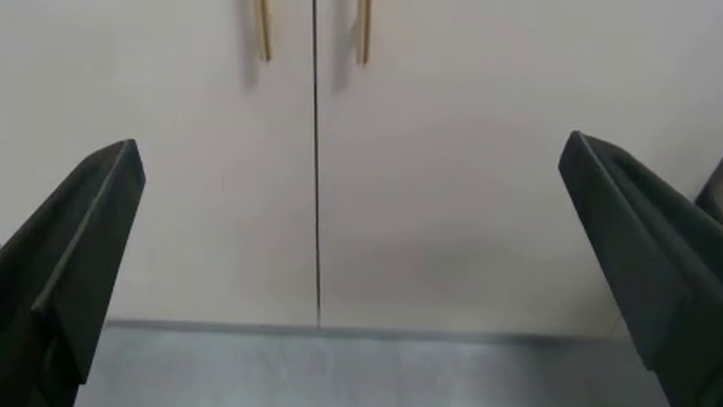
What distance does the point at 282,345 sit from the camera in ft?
3.04

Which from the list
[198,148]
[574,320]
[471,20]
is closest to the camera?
[471,20]

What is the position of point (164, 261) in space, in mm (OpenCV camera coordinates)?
(-247, 72, 688)

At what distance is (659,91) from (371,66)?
258 millimetres

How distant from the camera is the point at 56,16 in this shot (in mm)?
434

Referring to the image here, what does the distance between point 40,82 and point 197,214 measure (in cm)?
21.4

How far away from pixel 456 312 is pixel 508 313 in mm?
71

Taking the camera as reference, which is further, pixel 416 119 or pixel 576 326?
pixel 576 326

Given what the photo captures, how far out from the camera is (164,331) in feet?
3.03

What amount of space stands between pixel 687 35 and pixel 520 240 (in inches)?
11.00

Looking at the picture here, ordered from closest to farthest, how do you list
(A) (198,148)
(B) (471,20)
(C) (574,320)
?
(B) (471,20)
(A) (198,148)
(C) (574,320)

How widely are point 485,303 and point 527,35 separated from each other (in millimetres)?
410

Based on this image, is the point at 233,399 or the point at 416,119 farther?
the point at 233,399

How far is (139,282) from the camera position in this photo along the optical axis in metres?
0.72

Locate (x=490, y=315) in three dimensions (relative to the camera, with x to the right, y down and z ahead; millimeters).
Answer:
(175, 153, 798)

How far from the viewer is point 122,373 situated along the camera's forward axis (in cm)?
87.1

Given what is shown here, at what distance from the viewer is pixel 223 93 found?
1.635ft

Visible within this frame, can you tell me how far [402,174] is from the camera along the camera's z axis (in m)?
0.58

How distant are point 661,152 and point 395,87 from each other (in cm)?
27.7

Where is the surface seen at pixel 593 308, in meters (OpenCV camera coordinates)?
(0.308, 0.140, 0.790)

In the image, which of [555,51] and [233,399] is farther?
[233,399]

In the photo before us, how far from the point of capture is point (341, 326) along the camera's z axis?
811mm

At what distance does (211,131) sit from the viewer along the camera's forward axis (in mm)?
531
